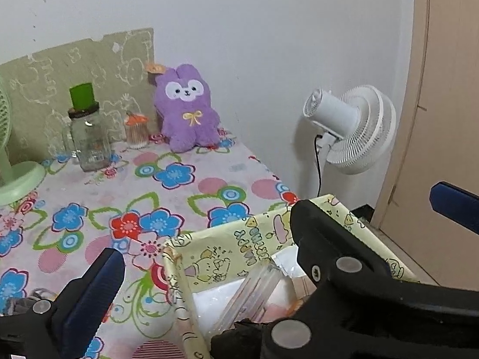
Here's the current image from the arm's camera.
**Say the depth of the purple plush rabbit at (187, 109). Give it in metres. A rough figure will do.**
That's 0.58 metres.

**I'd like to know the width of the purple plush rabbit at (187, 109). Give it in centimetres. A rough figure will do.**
13 centimetres

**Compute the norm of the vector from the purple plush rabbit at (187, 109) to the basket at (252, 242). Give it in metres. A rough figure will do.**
Around 0.39 metres, point to point.

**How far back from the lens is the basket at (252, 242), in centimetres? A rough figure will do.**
Depth: 27 centimetres.

